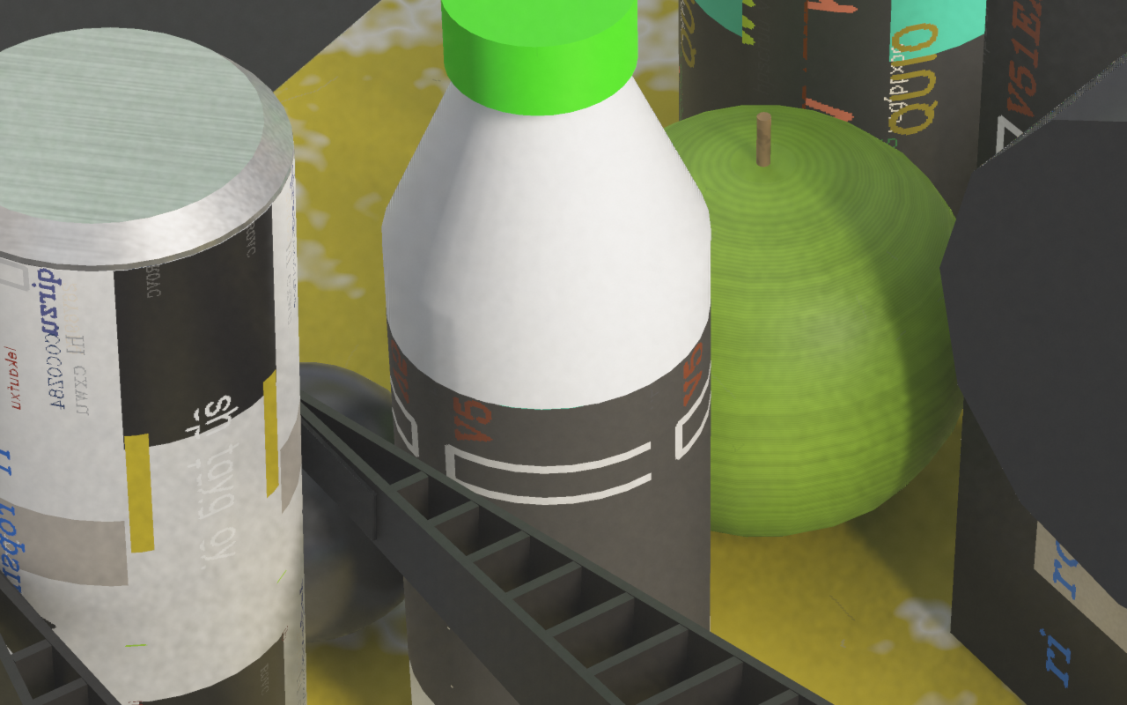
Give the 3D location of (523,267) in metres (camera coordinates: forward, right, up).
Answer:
(0.633, -0.006, 0.013)

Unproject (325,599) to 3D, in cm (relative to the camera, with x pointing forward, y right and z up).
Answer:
(71.1, -4.1, -4.3)

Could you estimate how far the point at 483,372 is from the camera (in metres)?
0.643

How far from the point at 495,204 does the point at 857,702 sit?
0.140 metres

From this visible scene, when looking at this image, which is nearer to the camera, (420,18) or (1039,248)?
(1039,248)

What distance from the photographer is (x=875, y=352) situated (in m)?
0.711

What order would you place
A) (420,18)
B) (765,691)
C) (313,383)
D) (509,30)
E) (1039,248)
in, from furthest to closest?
1. (420,18)
2. (313,383)
3. (509,30)
4. (765,691)
5. (1039,248)

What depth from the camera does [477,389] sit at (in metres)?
0.646

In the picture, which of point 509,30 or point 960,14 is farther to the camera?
point 960,14

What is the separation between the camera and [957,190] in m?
0.795

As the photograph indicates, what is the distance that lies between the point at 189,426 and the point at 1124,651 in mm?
188

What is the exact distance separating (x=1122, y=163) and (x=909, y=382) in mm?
341

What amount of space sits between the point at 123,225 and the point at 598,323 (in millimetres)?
107

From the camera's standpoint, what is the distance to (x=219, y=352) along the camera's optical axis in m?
0.568

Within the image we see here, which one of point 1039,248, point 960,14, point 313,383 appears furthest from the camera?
point 960,14

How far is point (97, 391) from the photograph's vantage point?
0.565 m

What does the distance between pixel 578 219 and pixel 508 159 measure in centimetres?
1.4

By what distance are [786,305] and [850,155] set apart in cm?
3.5

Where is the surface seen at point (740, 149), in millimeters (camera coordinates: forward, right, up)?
(724, 31, 36)

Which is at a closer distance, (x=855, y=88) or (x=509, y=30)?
(x=509, y=30)

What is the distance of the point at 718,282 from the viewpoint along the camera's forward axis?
2.323 feet

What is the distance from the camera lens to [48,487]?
578 millimetres

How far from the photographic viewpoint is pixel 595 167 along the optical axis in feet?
2.066
